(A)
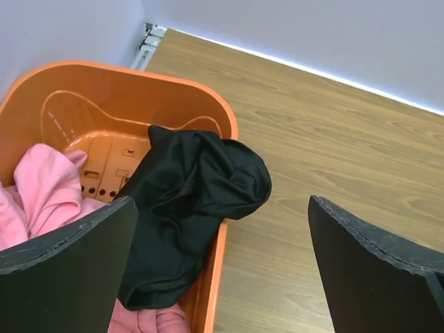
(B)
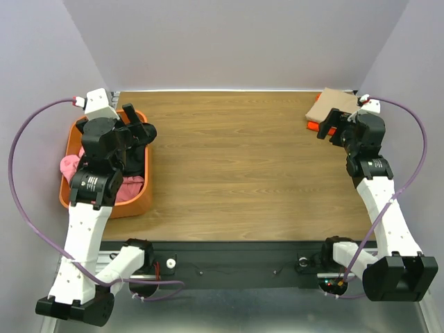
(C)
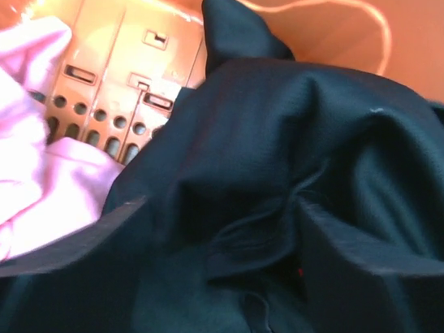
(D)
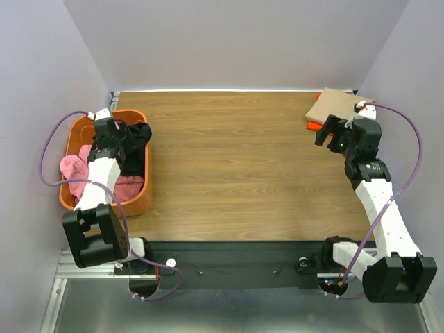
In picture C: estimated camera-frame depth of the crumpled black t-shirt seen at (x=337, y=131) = 4.2 inches
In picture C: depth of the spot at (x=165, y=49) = 10.1 inches
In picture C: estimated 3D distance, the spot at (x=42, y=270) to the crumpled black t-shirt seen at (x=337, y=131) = 3.7 inches
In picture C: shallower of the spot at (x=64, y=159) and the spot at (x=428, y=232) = the spot at (x=428, y=232)
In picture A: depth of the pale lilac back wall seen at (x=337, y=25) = 22.9 inches
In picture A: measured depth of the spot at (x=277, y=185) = 21.6 inches
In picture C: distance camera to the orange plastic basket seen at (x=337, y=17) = 7.4 inches
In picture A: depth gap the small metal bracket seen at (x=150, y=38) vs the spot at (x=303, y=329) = 9.3 inches
